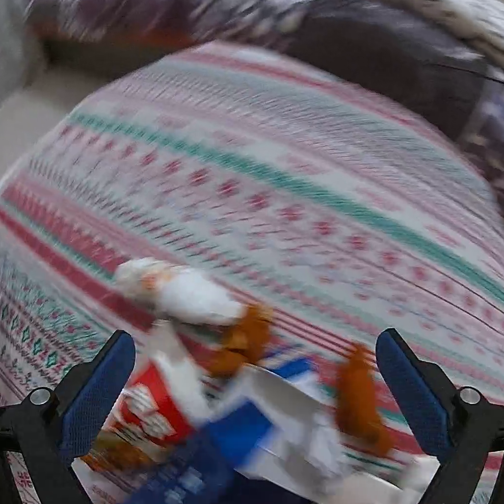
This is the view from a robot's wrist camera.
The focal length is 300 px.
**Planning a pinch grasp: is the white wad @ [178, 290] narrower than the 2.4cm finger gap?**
No

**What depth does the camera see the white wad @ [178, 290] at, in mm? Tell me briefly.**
The estimated depth of the white wad @ [178, 290] from the camera is 184mm.

